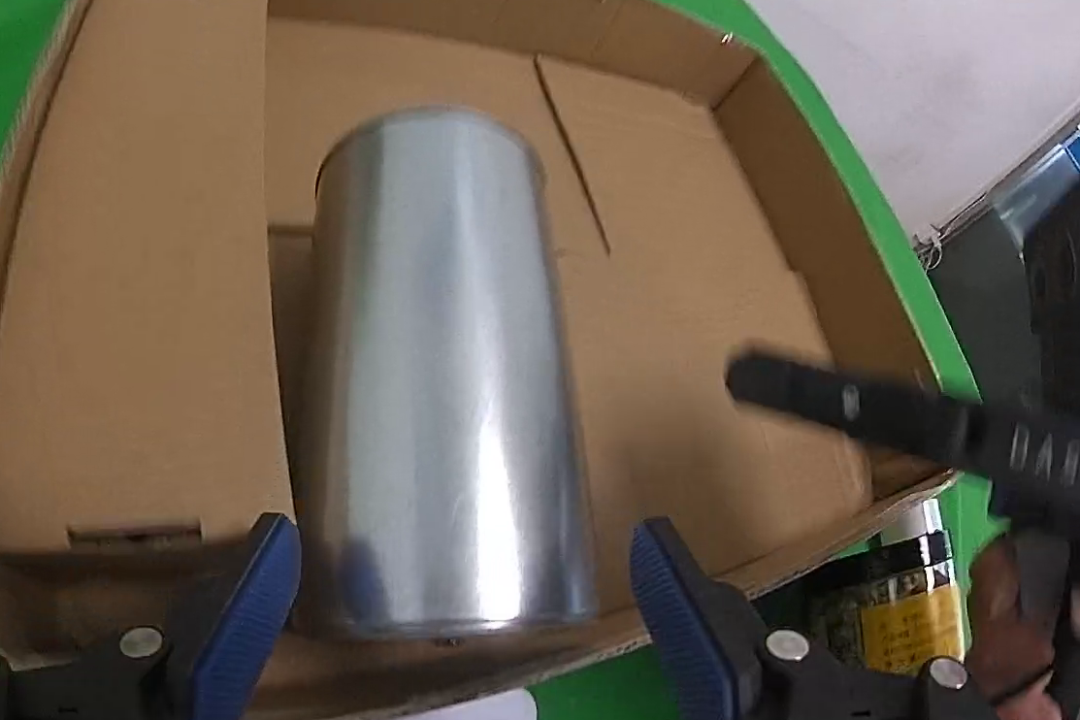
**Which side of centre would the cardboard box at [133, 316] appear on in a copy of this photo wrongly mirrored left-to-right twice, left or right?**
left

**Moving the cardboard box at [133, 316] away from the photo's centre by pushing: which side is the pusher on, left or right?**
right

